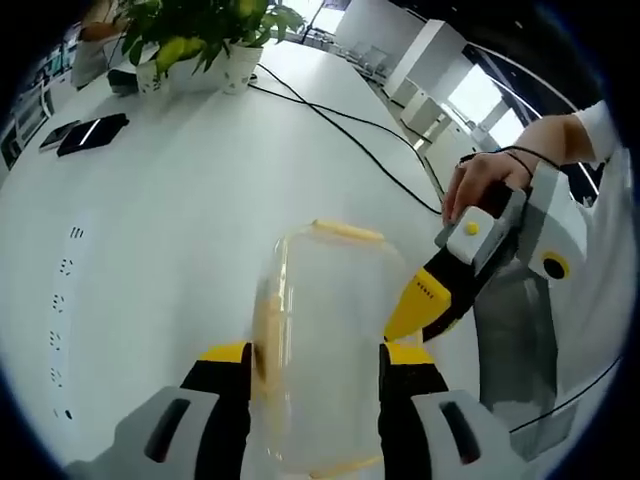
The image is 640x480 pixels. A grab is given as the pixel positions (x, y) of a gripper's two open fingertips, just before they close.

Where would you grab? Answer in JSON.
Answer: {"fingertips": [[243, 291], [298, 300]]}

